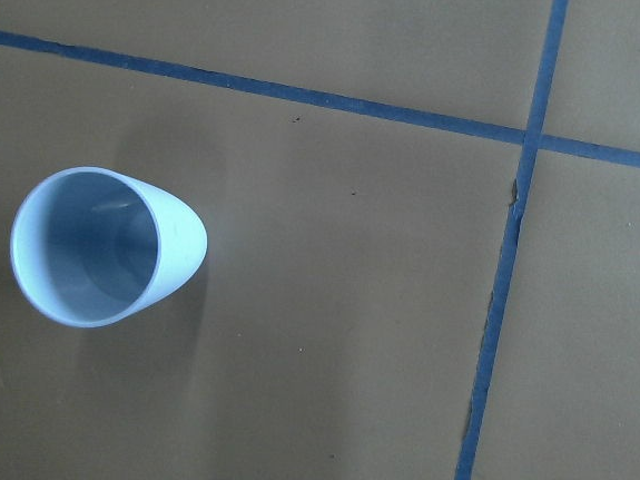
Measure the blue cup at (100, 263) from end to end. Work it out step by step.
Real size ≈ 7.9 cm
Endpoints: (78, 326), (131, 177)
Size in pixels = √((131 - 78)² + (326 - 177)²) = 158 px
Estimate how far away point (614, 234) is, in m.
0.34
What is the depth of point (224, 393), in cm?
35.2
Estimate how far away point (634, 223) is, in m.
0.34
